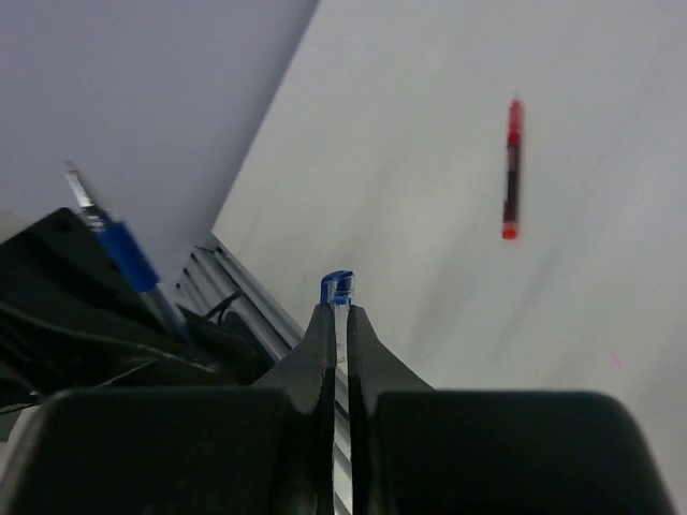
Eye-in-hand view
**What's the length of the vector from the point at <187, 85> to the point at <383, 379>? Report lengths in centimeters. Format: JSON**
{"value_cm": 65.4}

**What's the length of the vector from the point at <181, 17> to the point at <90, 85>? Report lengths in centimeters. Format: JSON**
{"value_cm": 15.6}

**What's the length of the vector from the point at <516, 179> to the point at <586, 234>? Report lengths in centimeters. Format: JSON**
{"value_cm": 6.8}

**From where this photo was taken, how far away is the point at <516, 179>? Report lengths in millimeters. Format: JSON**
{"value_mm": 314}

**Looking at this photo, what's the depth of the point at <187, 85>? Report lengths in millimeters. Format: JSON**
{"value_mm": 618}

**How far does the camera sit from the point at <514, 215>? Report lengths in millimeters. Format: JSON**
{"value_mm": 307}

